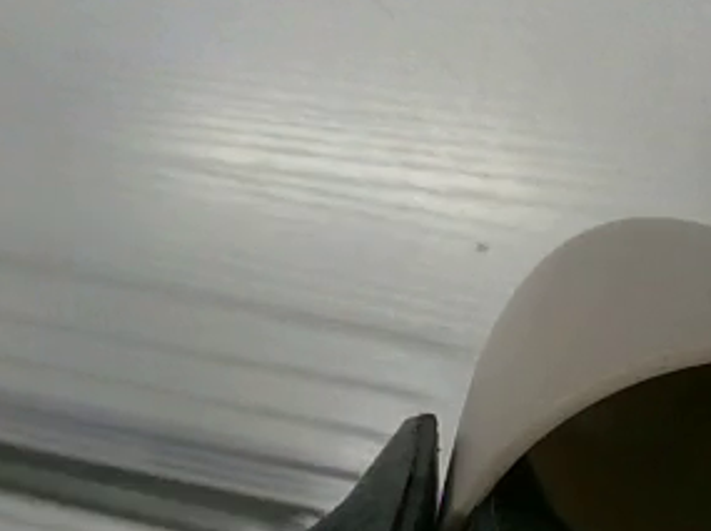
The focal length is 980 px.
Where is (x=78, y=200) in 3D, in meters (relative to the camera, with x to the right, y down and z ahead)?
(-0.104, -0.024, 0.394)

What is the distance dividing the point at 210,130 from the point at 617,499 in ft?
0.796

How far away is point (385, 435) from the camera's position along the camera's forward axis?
357 mm

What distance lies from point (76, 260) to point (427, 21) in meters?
0.163

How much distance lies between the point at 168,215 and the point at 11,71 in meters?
0.085

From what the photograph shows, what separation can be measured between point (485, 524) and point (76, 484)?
328mm

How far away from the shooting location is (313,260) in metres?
0.364

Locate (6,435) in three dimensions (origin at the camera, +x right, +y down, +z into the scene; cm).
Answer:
(-13.7, 6.8, 40.7)

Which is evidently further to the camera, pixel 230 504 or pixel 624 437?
pixel 230 504

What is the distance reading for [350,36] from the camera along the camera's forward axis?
35.7cm

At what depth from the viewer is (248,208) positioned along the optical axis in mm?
372

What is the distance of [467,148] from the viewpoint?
0.345 metres

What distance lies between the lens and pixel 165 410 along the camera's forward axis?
385 mm

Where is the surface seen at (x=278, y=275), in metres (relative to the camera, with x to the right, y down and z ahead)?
(-0.027, 0.004, 0.368)

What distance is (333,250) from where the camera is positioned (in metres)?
0.362

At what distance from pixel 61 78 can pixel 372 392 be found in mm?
169

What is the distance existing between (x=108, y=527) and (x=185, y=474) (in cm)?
4.0

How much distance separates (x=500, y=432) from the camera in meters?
0.114

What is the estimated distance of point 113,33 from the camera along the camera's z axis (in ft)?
1.270
